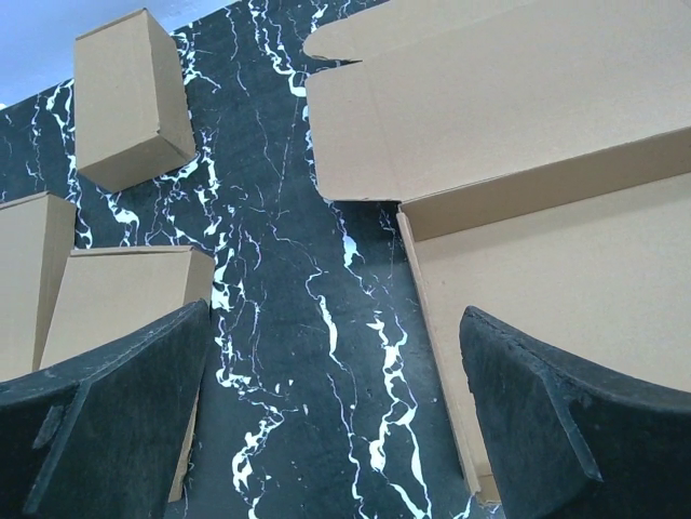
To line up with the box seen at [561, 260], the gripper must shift right.
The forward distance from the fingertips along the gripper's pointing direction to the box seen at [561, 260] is 12.6 centimetres.
